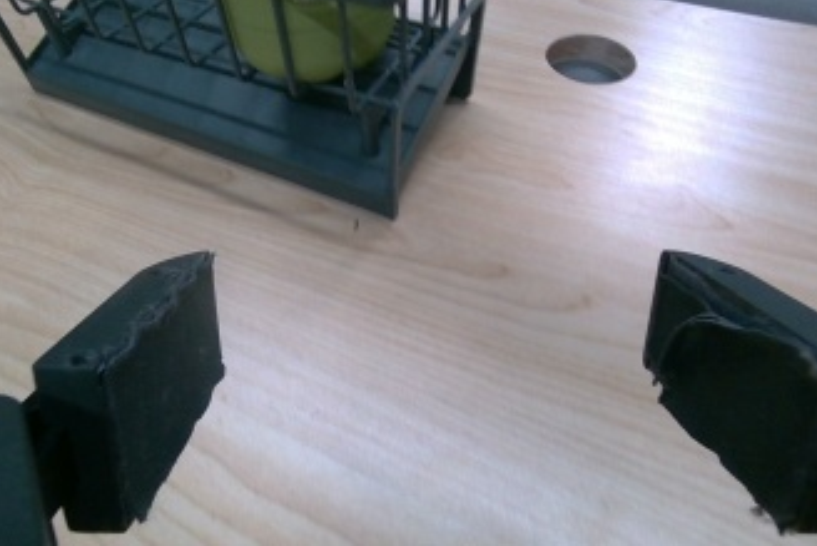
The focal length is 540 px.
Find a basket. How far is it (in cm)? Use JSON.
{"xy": [138, 56], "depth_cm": 28.5}
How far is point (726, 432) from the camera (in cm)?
7.5
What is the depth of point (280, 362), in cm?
19.8
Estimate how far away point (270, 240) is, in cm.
23.3
